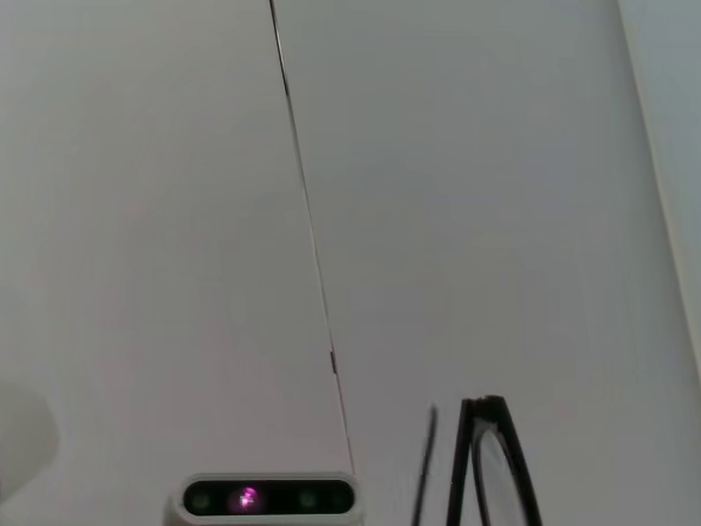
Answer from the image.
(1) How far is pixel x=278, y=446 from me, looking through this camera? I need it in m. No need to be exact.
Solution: about 0.66 m
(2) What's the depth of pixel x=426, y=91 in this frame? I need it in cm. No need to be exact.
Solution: about 72 cm
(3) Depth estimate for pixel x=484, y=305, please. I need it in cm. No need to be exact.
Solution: about 70 cm
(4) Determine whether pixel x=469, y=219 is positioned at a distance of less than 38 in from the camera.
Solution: yes
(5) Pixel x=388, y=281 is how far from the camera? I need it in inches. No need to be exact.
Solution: about 27 in
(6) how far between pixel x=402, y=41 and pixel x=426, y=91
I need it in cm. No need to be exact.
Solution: about 5 cm
